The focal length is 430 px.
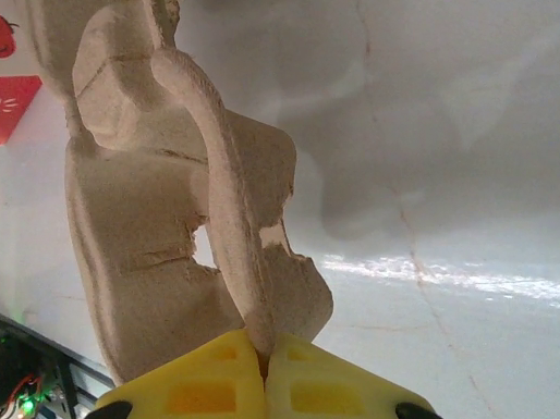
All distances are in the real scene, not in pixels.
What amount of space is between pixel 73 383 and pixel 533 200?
403 mm

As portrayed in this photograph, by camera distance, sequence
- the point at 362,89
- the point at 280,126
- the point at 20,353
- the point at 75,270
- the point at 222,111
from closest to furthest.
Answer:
the point at 222,111 → the point at 362,89 → the point at 280,126 → the point at 75,270 → the point at 20,353

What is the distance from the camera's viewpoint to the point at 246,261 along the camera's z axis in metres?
0.080

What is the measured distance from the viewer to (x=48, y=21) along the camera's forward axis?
149 millimetres

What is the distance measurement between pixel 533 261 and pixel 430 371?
2.21 inches

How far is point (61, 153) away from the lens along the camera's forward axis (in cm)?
28.5

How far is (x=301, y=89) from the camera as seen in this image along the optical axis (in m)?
0.160

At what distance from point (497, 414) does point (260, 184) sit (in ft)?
0.394

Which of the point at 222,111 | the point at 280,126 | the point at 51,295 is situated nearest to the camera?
the point at 222,111

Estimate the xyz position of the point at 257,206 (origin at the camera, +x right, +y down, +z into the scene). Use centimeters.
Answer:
(-0.5, -0.1, 8.9)

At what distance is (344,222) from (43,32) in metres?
0.131

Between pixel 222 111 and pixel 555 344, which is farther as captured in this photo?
pixel 555 344

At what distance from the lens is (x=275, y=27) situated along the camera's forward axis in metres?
0.159

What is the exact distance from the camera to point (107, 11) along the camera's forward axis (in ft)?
0.356

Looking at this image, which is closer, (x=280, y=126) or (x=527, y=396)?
(x=527, y=396)

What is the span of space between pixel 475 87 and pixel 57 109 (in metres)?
0.254

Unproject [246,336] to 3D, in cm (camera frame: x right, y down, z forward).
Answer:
(-0.7, 2.6, 8.7)

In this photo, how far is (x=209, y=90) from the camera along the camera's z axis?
8.4cm

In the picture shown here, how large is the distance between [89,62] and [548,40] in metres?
0.122

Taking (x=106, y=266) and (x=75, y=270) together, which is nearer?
(x=106, y=266)

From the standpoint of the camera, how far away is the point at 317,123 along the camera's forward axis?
0.523 ft

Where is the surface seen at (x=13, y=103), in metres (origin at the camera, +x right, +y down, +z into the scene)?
(-0.183, -0.073, 0.282)

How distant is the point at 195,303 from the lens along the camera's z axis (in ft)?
0.527
